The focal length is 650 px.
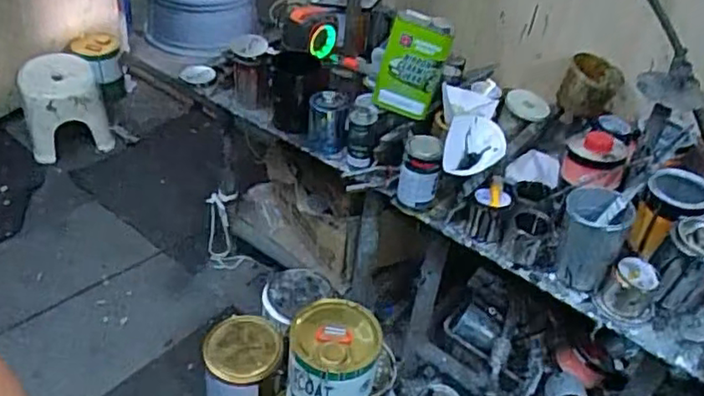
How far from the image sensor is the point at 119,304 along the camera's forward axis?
163.6 cm

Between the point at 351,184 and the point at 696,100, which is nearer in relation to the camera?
the point at 696,100

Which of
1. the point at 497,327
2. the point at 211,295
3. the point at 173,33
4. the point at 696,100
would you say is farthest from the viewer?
the point at 173,33

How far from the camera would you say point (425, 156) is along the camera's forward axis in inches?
44.81

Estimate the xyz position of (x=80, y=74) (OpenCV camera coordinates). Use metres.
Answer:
(-0.822, -0.374, 1.959)

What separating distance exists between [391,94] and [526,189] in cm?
31.1

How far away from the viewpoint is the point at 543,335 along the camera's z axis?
4.729ft

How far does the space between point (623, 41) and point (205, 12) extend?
1.535 metres

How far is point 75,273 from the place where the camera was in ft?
6.017

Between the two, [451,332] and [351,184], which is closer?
[351,184]

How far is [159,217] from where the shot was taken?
73.14 inches

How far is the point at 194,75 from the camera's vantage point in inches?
56.38

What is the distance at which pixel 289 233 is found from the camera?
5.434 ft

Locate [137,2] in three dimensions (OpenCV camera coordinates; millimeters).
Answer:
(-818, -748, 2466)

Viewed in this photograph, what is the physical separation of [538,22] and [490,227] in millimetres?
586

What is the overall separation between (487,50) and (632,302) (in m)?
0.750

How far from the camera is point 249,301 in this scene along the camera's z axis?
5.670 ft

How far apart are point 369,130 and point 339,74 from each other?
0.479 ft

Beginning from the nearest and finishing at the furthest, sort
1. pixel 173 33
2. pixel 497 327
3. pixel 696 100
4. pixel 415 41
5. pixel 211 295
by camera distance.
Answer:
1. pixel 696 100
2. pixel 415 41
3. pixel 497 327
4. pixel 211 295
5. pixel 173 33

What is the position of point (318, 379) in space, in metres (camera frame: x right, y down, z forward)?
(-0.056, 0.309, 1.098)

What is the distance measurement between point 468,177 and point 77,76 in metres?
1.356

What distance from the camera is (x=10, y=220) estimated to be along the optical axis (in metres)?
1.881

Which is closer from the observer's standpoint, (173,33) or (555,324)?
(555,324)
